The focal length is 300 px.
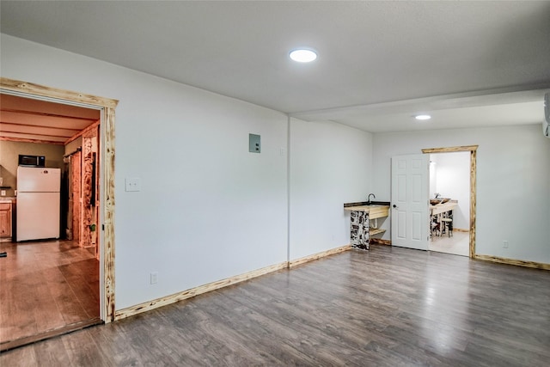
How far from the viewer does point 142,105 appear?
10.1 ft

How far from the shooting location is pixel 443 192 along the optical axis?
9219 mm

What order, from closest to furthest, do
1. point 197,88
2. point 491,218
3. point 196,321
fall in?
point 196,321 < point 197,88 < point 491,218

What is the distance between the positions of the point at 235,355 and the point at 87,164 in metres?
5.23

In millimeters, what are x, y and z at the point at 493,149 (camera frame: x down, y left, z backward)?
(-621, -3949, -5496)

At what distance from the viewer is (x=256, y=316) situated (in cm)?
306

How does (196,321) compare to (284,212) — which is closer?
(196,321)

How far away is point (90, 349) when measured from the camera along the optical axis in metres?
2.43

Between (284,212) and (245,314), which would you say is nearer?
(245,314)

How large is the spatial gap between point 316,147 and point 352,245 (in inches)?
90.2

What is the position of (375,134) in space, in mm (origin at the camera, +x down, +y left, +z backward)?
(-1128, -2305, -7008)

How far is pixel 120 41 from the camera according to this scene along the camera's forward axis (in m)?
2.35

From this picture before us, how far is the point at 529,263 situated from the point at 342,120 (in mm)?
3974

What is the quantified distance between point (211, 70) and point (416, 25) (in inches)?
70.6

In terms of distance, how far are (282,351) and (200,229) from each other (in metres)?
1.73

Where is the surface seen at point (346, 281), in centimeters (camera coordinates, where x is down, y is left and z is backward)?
(134, -98, -417)

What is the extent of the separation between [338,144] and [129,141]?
398 cm

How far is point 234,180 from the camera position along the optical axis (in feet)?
13.2

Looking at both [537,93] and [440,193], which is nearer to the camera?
[537,93]

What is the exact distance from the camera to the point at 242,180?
413 cm

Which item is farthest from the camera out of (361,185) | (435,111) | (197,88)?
(361,185)

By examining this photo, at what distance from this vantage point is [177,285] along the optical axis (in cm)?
343

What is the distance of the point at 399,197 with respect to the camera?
6.60 metres
